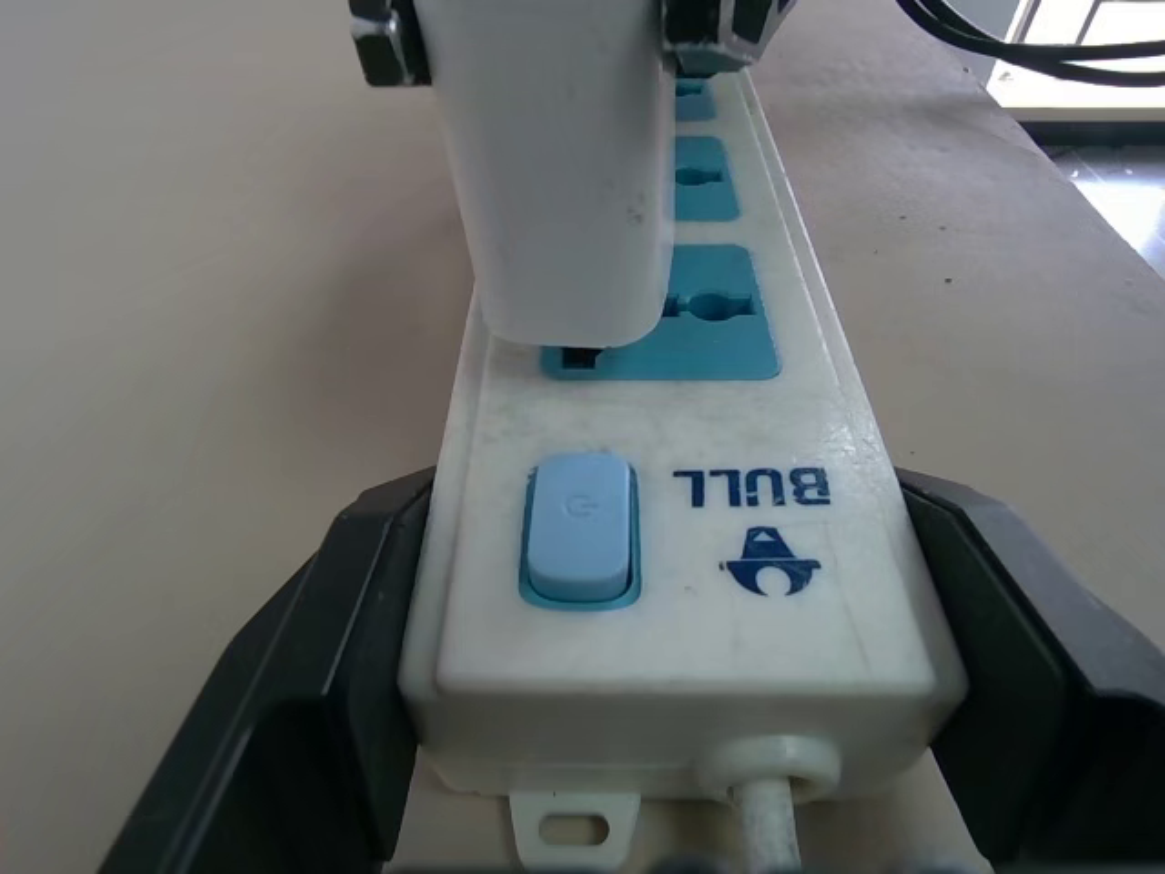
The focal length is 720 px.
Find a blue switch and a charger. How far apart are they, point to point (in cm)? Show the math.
Blue switch: pixel (579, 527), depth ~ 7.6 cm
Charger: pixel (554, 164), depth ~ 7.4 cm
Difference in the image plane ~ 3.8 cm
Depth difference = 7.6 - 7.4 = 0.2 cm
Total distance = sqrt(difference in the image plane**2 + depth difference**2) = sqrt(3.8**2 + 0.2**2) = 3.8 cm
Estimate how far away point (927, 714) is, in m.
0.070
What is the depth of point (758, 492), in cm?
8.4
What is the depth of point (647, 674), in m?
0.069
